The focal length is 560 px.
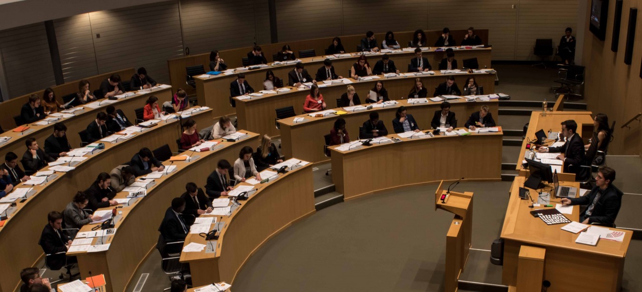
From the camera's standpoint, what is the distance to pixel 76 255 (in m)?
6.62

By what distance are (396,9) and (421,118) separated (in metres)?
8.49

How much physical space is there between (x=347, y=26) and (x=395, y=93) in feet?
21.5

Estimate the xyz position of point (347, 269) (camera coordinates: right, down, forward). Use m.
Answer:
(0.38, 1.72, 7.87)

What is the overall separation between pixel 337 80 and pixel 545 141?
17.3 ft

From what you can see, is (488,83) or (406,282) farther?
(488,83)

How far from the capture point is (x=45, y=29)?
13.4 m

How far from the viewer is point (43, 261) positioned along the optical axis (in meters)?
8.04

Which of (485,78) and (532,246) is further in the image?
(485,78)

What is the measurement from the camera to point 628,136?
10.3 m

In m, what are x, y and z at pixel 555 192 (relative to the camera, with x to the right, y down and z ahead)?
(3.01, 0.60, 7.23)

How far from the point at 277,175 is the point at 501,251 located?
3724 mm

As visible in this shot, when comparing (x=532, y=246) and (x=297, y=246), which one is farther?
(x=297, y=246)

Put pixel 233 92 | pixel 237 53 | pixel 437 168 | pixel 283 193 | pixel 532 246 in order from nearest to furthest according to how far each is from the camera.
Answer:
pixel 532 246 → pixel 283 193 → pixel 437 168 → pixel 233 92 → pixel 237 53

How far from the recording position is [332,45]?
16.3 meters

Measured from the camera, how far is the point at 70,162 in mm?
8938

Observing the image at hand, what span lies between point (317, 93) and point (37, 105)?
5582mm

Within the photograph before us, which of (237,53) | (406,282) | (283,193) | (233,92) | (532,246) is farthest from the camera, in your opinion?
(237,53)

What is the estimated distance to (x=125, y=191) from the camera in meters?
8.15

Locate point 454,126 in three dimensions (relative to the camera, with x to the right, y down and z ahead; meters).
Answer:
(2.59, -0.38, 10.94)

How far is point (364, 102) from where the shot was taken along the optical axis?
13555mm

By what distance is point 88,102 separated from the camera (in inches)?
480

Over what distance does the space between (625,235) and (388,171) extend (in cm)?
474
